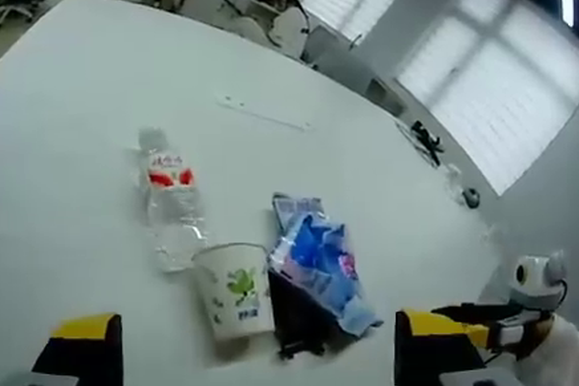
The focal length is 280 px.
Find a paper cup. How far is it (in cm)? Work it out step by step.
Location: (230, 271)
Opposite edges: (201, 296), (269, 285)
Size in pixels = sqrt((269 - 201)**2 + (296 - 285)**2) = 69 px
Physical size ~ 6.1 cm
Distance = focal length * physical size / size in pixels = 280 * 6.1 / 69 = 24.8 cm
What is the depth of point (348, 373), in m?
0.281
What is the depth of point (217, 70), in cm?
65.4
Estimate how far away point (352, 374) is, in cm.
28.3
